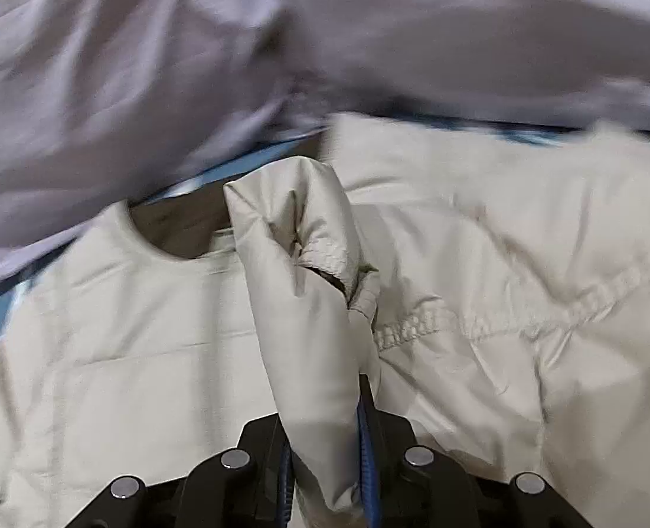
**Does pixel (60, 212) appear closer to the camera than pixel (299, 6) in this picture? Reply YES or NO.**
NO

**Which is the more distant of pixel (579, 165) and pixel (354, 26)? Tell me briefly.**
Looks like pixel (354, 26).

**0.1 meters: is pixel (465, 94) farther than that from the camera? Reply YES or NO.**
YES

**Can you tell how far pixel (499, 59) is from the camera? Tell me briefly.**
0.219 meters or so.

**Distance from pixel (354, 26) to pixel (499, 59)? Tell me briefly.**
Roughly 0.112 meters in a straight line.

